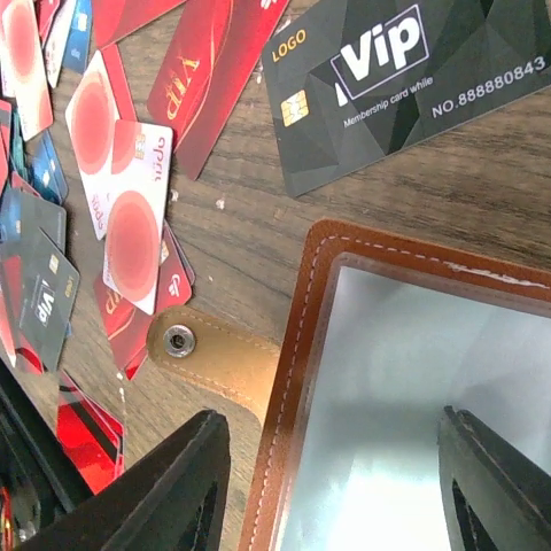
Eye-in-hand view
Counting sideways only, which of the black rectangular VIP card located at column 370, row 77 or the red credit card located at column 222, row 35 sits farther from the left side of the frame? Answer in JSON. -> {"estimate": "the black rectangular VIP card"}
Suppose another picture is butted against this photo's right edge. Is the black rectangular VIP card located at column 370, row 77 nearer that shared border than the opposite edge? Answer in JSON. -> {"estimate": "yes"}
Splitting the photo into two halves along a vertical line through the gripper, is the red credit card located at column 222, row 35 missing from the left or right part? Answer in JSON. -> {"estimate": "right"}
